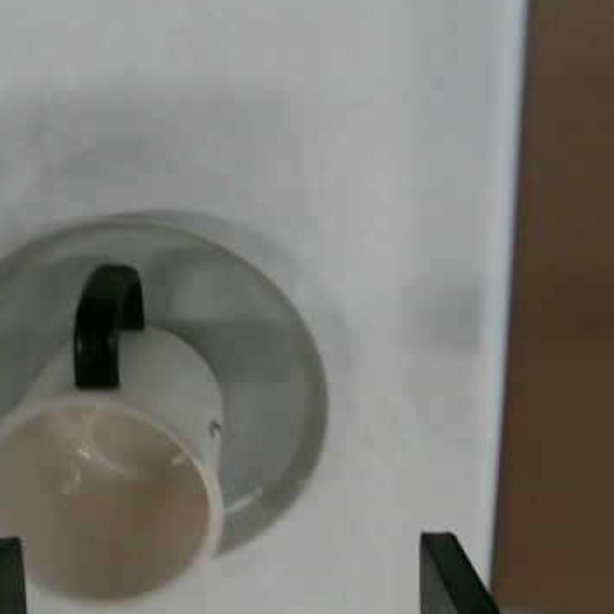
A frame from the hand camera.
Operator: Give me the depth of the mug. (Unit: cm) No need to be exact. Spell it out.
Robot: Thirty-two centimetres.
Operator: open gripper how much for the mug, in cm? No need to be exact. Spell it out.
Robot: Nine centimetres.
